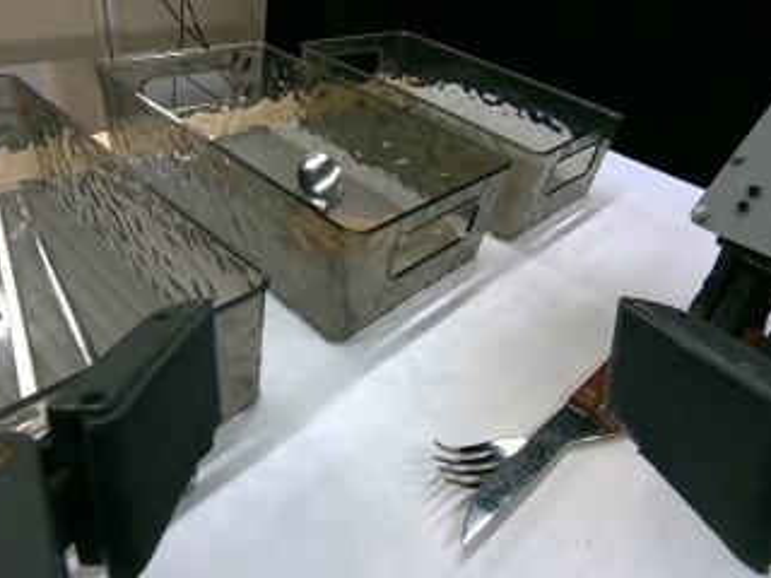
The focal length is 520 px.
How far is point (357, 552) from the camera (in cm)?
20.9
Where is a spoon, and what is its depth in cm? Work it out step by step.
Location: (319, 172)
Opposite edges: (301, 160), (339, 198)
Size in the image = sqrt((339 - 301)^2 + (198 - 160)^2) = 54 px
Physical size: about 4.0 cm
Depth = focal length * physical size / size in the image = 520 * 4.0 / 54 = 38.5 cm
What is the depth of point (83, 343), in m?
0.263
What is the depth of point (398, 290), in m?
0.313
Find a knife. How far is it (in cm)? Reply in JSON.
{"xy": [581, 422], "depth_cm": 27.1}
